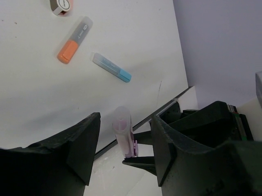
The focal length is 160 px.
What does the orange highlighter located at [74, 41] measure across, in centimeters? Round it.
2 centimetres

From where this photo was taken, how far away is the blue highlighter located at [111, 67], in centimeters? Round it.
39 centimetres

